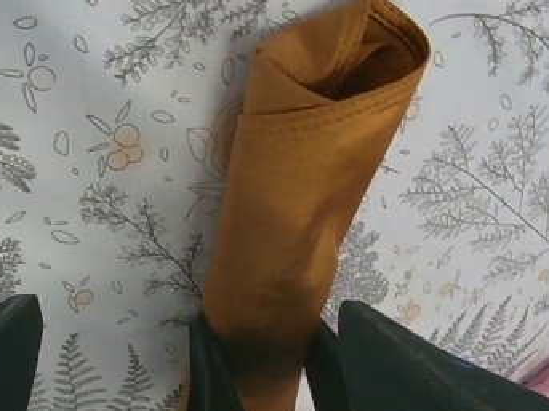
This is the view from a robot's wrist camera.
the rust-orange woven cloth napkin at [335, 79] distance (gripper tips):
11.7 cm
